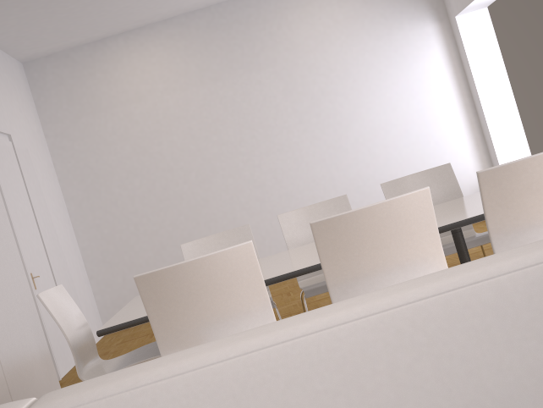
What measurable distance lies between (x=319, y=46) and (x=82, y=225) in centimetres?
366

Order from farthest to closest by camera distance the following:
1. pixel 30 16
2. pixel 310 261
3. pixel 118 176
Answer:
pixel 118 176 → pixel 30 16 → pixel 310 261

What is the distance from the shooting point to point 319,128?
9.29 meters

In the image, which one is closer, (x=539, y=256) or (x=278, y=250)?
(x=539, y=256)

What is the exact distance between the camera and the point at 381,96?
9.33 metres

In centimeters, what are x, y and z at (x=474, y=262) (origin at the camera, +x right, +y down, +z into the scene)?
(35, 10, 131)

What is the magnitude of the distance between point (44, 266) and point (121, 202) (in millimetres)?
1978

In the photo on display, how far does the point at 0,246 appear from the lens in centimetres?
582

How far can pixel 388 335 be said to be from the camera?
1.20 meters

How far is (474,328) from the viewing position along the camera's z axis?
1.20m

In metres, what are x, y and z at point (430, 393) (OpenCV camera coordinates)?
(0.25, 0.30, 1.18)

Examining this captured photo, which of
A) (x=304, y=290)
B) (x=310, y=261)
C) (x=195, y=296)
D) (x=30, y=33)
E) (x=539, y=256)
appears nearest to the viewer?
(x=539, y=256)

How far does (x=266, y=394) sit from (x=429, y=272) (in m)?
1.86

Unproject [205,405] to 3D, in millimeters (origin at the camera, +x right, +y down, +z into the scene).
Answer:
(-106, 320, 1186)

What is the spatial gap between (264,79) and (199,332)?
6.70 meters

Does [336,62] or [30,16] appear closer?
[30,16]

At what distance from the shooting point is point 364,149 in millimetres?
9320

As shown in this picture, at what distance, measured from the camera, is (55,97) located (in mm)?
9163

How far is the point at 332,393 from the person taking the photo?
3.89 feet

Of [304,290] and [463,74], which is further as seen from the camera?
[463,74]

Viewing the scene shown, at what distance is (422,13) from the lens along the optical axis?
30.7ft

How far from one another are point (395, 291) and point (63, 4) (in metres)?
6.98

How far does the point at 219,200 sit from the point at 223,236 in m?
4.38
